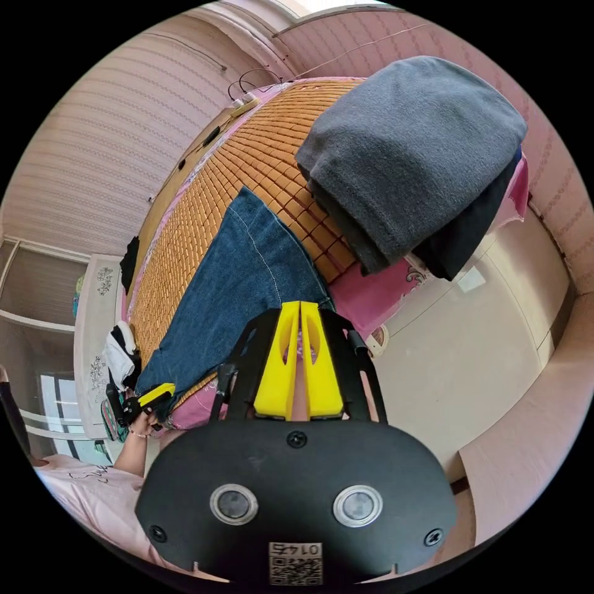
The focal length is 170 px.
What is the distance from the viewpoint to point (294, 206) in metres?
0.260

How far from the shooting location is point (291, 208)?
0.865 ft

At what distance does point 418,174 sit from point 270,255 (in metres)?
0.218

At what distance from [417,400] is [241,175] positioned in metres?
0.951

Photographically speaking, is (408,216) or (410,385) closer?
(408,216)

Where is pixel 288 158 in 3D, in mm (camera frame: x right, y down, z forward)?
(-22, -303, 290)

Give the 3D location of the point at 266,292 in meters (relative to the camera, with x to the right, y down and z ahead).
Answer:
(-0.048, -0.017, 0.259)

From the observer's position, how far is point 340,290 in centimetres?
21.3

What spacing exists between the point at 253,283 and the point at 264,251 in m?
0.055

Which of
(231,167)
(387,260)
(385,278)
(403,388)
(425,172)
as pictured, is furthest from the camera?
(403,388)

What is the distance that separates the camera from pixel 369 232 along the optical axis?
0.407 feet

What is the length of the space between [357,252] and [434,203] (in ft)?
0.245

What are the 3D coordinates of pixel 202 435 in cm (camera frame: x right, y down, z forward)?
(-3.1, 4.3, 4.2)

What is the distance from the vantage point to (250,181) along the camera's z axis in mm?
343

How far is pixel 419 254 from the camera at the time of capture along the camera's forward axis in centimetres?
14.4

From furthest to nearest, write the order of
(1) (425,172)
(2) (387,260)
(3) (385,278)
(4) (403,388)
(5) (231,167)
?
(4) (403,388) → (5) (231,167) → (3) (385,278) → (2) (387,260) → (1) (425,172)

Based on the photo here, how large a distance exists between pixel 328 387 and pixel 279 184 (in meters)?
0.347

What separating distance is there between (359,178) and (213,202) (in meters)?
0.477

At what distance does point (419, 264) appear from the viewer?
0.167m

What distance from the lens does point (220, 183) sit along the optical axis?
1.410 feet

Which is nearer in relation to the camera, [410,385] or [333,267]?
[333,267]

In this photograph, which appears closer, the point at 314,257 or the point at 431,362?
the point at 314,257

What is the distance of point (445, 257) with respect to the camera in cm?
11.5
